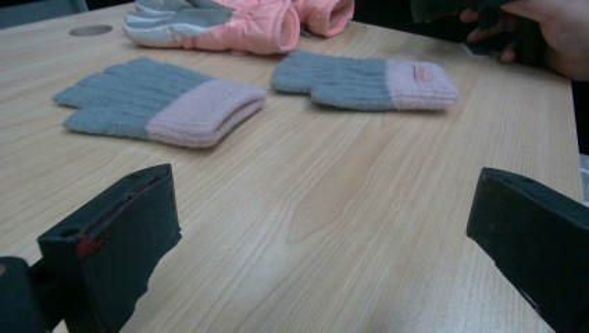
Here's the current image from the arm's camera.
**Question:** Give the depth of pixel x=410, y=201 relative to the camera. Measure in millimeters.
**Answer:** 173

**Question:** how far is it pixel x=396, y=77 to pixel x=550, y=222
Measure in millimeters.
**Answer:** 220

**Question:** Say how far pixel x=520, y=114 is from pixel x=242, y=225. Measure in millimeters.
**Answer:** 251

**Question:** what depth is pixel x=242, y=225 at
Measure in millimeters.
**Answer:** 157

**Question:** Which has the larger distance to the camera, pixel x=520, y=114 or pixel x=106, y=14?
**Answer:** pixel x=106, y=14

